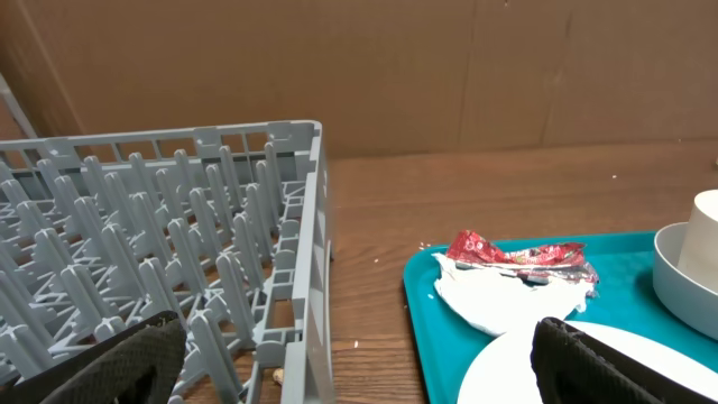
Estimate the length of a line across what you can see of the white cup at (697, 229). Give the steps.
True size ~ 6.9 cm
Endpoints: (697, 194), (697, 282)
Apparent size = 282 - 194 = 88 px
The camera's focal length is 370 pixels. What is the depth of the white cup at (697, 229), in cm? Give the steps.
Depth = focal length * true size / apparent size = 370 * 6.9 / 88 = 29.0 cm
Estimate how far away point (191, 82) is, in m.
0.559
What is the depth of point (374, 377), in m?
0.270
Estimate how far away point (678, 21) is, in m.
0.528
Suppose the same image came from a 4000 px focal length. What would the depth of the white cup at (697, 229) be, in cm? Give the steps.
Depth = focal length * true size / apparent size = 4000 * 6.9 / 88 = 313.6 cm
